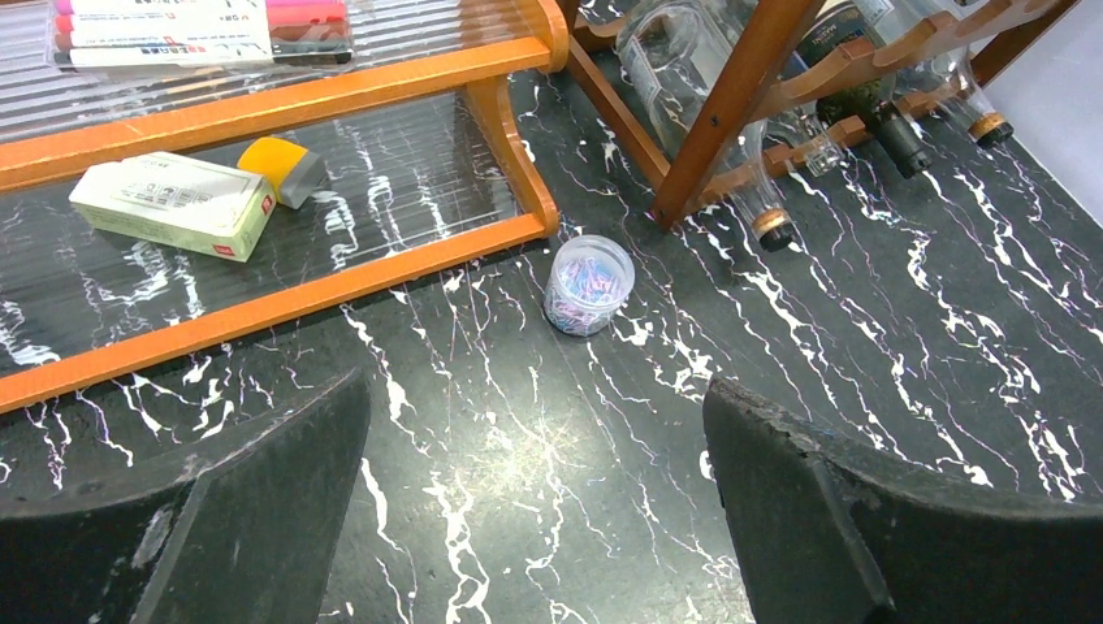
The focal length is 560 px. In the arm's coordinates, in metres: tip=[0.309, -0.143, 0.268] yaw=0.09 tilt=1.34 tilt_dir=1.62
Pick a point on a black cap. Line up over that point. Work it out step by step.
Black cap: pixel (779, 237)
Where the gripper would land: (474, 510)
Error right in the picture ≈ 0.224 m
Error up in the picture ≈ 0.200 m
Picture right, in the arm's axes = (cos(yaw), sin(yaw)) = (cos(0.09), sin(0.09)) = (0.996, 0.090)
Picture up, in the arm's axes = (-sin(yaw), cos(yaw)) = (-0.090, 0.996)
Move = error right × picture right + error up × picture up = 0.224 × (0.996, 0.090) + 0.200 × (-0.090, 0.996) = (0.205, 0.219) m
New position = tip + move = (0.309, -0.143) + (0.205, 0.219) = (0.514, 0.076) m
Length of the move = √(0.205² + 0.219²) = 0.300 m
Lined up before moving (within 0.02 m)? 0.300 ≥ 0.02, so no
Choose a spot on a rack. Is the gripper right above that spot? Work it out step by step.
Rack: pixel (442, 48)
Where the gripper would land: (474, 510)
Error right in the picture ≈ -0.041 m
Error up in the picture ≈ 0.244 m
Picture right, in the arm's axes = (cos(yaw), sin(yaw)) = (cos(0.09), sin(0.09)) = (0.996, 0.090)
Picture up, in the arm's axes = (-sin(yaw), cos(yaw)) = (-0.090, 0.996)
Move = error right × picture right + error up × picture up = -0.041 × (0.996, 0.090) + 0.244 × (-0.090, 0.996) = (-0.063, 0.239) m
New position = tip + move = (0.309, -0.143) + (-0.063, 0.239) = (0.246, 0.096) m
Length of the move = √((-0.063)² + 0.239²) = 0.247 m
Lined up (within 0.02 m)? 0.247 ≥ 0.02, so no
